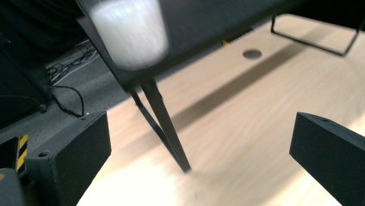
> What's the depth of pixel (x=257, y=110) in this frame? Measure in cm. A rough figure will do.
Around 41 centimeters.
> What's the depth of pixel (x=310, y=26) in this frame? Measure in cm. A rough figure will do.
Around 61 centimeters.
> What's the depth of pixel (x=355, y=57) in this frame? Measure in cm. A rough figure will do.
Around 47 centimeters.
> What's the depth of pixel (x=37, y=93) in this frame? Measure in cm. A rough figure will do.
Around 132 centimeters.
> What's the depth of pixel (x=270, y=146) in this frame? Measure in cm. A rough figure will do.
Around 35 centimeters.
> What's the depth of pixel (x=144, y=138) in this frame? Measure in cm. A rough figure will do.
Around 42 centimeters.
